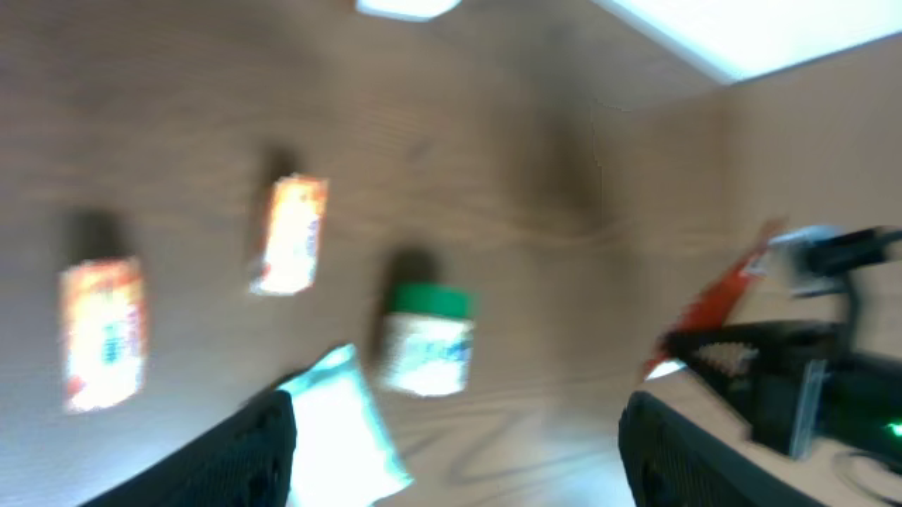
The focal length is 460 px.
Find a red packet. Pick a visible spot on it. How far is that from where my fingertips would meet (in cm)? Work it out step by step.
Where the fingertips would meet: pixel (449, 416), depth ≈ 9.5 cm
Red packet: pixel (104, 318), depth ≈ 23.7 cm
Forward = object depth − fingertip depth = 23.7 − 9.5 = 14.2 cm
Right of the fingertips ≈ -18.2 cm
Down from the fingertips ≈ 0.0 cm
Distance = √(forward² + right² + down²) = √(14.2² + (-18.2)² + 0.0²) = 23.1 cm
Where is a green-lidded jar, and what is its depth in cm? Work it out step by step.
Location: (430, 317)
Edges: (425, 395), (431, 285)
Apparent size = √((431 − 425)² + (395 − 285)²) = 110 px
Real size ≈ 8.4 cm
Depth = focal length × real size ÷ apparent size = 460 × 8.4 ÷ 110 = 35.1 cm
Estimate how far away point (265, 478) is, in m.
0.085
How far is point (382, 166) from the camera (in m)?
0.404
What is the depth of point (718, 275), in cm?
82.4
